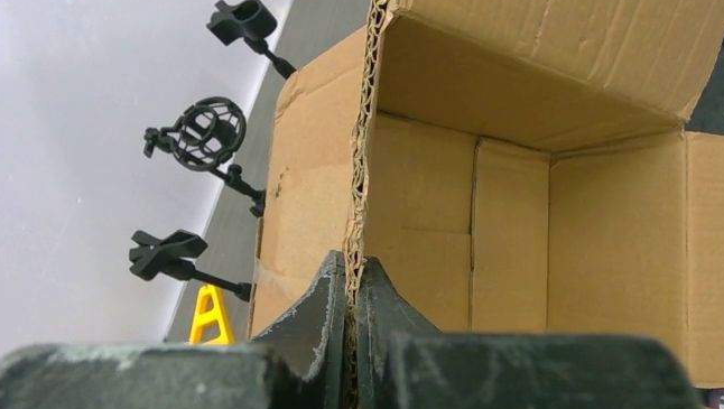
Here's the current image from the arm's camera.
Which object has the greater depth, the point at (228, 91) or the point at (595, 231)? the point at (228, 91)
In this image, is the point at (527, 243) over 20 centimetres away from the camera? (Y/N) Y
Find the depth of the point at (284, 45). about 105.5 centimetres
